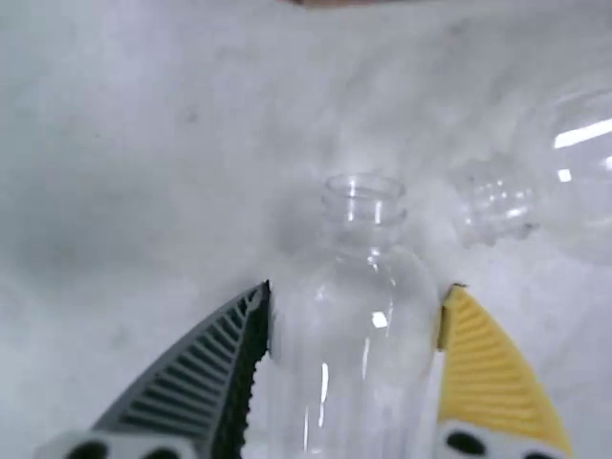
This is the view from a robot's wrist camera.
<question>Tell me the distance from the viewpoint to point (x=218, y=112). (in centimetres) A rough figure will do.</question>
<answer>11 cm</answer>
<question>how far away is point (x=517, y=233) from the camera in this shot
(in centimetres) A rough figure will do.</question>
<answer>12 cm</answer>
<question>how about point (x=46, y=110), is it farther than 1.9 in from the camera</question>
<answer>yes</answer>
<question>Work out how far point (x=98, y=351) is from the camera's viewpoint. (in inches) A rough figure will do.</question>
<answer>6 in</answer>
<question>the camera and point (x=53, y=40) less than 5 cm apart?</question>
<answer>no</answer>
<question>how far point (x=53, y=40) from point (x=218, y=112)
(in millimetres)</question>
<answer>42 mm</answer>
